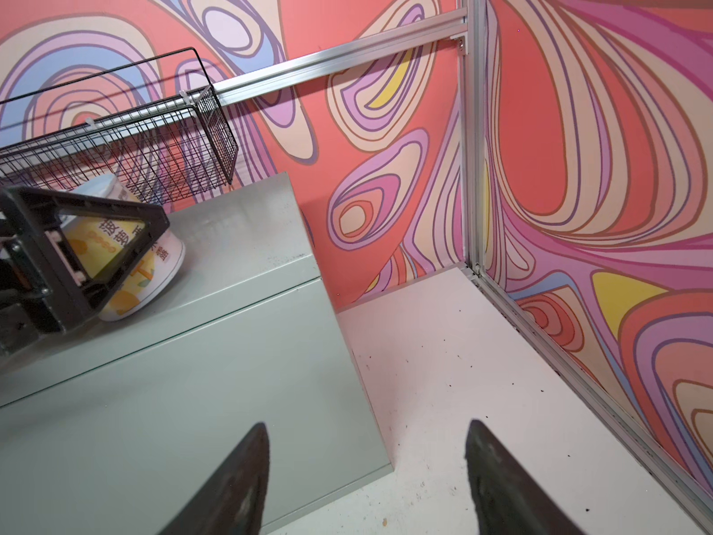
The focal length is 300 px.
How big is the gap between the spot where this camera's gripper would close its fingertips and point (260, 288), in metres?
0.15

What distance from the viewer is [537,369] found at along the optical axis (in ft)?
1.55

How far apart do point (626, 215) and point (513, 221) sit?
22.0 centimetres

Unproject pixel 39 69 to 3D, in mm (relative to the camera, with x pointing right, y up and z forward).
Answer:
(-446, 262, 428)

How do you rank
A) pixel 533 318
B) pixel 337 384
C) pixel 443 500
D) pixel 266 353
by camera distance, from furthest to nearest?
pixel 533 318, pixel 443 500, pixel 337 384, pixel 266 353

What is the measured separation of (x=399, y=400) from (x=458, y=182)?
0.43 metres

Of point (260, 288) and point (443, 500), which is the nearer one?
point (260, 288)

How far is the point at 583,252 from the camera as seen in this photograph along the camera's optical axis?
1.373 feet

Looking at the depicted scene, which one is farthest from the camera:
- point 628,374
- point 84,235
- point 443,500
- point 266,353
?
point 628,374

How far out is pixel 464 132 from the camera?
22.84 inches

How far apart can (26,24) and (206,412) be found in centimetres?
54.2

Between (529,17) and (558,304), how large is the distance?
0.40 meters

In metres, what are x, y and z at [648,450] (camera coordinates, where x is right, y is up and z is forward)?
(0.398, -0.232, 0.401)

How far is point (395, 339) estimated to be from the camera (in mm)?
592

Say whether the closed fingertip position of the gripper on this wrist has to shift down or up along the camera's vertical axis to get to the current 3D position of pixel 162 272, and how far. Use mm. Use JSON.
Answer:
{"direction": "up", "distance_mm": 47}

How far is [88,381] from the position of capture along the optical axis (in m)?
0.21

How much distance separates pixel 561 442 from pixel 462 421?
0.12m

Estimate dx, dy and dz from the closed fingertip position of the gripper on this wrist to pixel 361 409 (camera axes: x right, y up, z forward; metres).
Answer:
(0.004, -0.094, 0.231)

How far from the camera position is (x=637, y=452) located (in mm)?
389

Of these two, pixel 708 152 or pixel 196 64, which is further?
pixel 196 64

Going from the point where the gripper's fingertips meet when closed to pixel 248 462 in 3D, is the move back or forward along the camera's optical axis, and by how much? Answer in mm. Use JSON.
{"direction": "back", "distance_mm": 17}

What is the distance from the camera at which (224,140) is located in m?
0.45

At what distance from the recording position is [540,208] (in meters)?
0.47

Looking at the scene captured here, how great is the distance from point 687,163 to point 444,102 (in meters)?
0.38

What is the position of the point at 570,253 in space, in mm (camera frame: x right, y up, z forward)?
(321, 20, 443)

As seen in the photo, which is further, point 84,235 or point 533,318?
point 533,318

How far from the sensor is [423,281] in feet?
2.29
